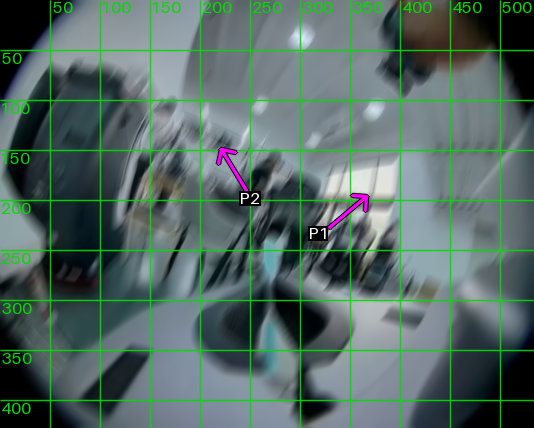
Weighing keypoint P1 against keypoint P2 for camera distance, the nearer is keypoint P1.
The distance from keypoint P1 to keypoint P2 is 19.4 feet.
